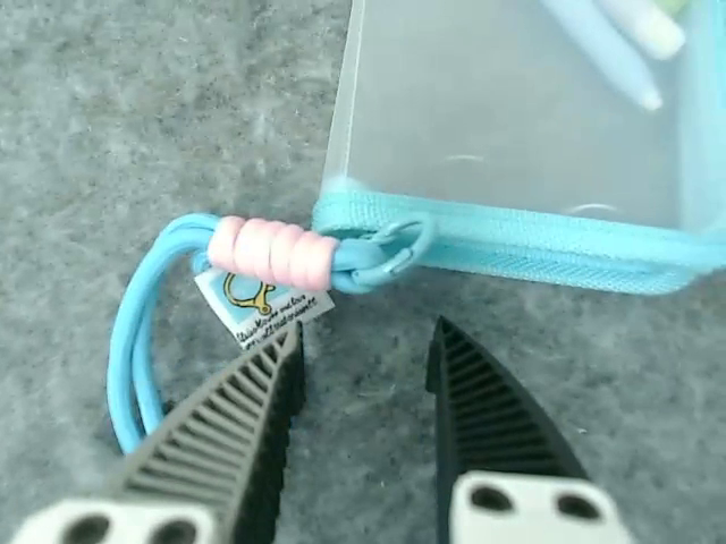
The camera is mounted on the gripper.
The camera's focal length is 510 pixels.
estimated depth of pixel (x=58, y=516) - 2.8 inches.
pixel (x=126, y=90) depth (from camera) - 6.3 inches.
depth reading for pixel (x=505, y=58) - 6.2 inches.
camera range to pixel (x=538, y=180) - 5.9 inches.
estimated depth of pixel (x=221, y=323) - 5.7 inches.
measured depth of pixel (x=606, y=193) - 5.9 inches.
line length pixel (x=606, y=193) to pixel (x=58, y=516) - 5.9 inches.
